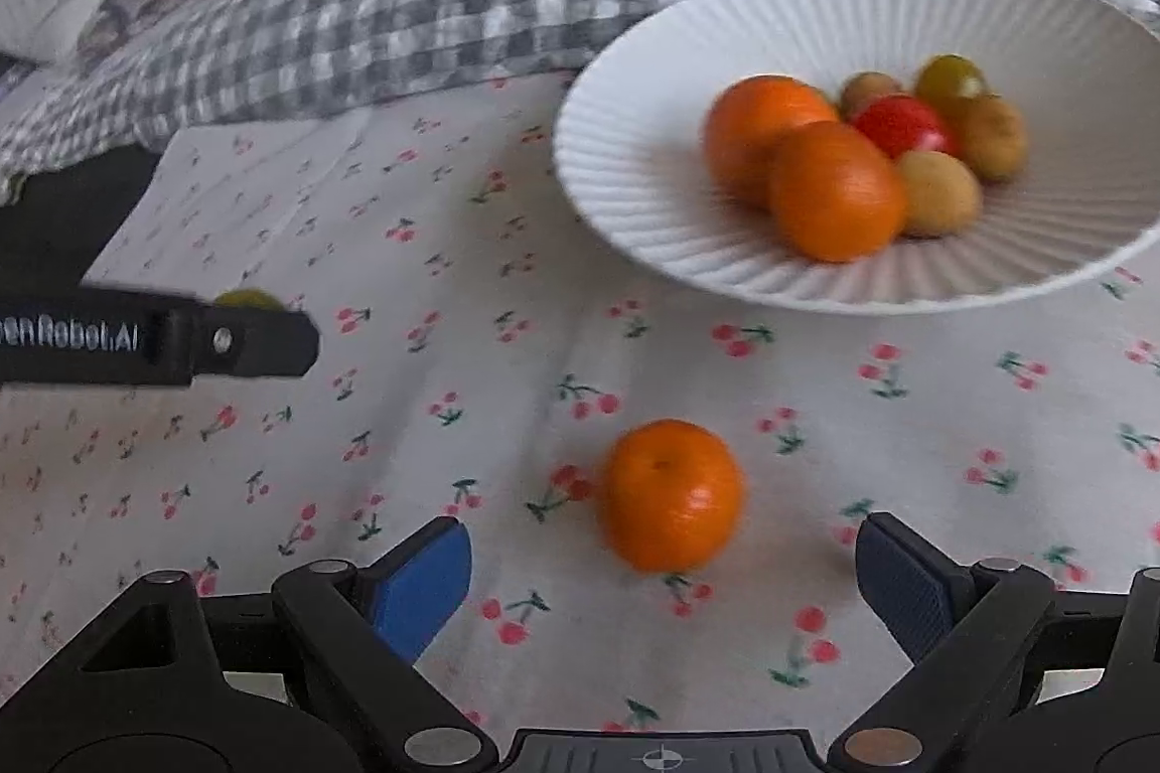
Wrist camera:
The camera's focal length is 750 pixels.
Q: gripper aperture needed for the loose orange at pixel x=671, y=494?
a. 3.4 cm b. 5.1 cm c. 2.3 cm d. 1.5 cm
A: a.
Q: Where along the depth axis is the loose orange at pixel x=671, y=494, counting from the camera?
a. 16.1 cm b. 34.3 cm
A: a.
